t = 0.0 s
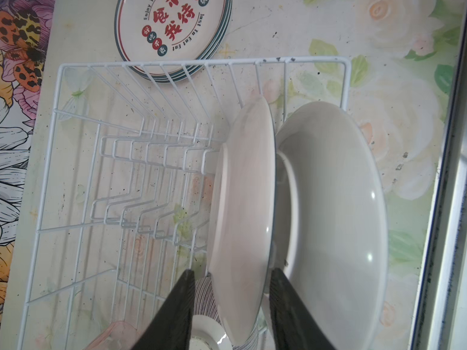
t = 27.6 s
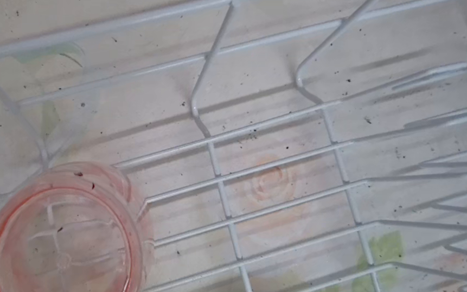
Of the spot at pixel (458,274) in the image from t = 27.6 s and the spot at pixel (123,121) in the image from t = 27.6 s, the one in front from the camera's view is the spot at pixel (123,121) in the image from t = 27.6 s.
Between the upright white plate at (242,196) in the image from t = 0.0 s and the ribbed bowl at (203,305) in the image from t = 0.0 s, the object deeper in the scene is the ribbed bowl.
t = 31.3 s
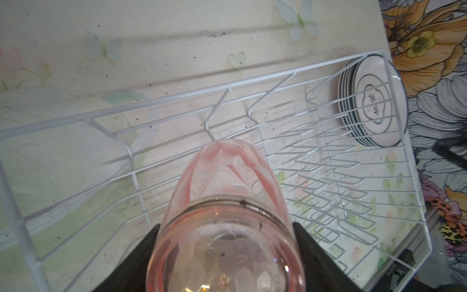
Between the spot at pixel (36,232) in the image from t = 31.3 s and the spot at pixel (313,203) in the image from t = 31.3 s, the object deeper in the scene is the spot at pixel (313,203) in the image from t = 31.3 s.
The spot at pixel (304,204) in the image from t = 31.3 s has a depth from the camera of 33 cm.
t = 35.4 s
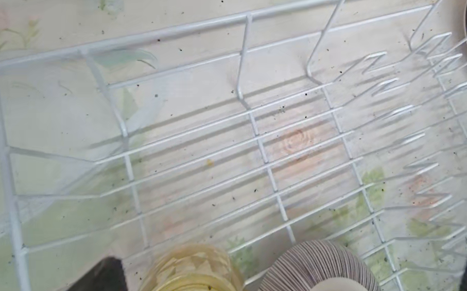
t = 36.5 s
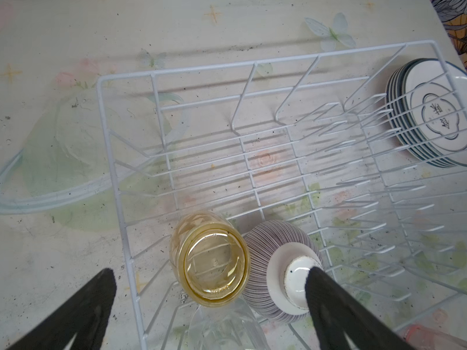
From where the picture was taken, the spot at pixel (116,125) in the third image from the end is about 21 cm away.
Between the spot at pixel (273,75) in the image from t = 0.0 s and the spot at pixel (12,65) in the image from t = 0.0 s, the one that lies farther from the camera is the spot at pixel (12,65) in the image from t = 0.0 s.
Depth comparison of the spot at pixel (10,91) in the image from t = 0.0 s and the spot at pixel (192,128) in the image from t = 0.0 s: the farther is the spot at pixel (10,91) in the image from t = 0.0 s.
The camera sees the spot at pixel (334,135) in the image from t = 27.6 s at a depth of 30 cm.
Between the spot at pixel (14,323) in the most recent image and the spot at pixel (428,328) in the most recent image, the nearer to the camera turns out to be the spot at pixel (14,323) in the most recent image.
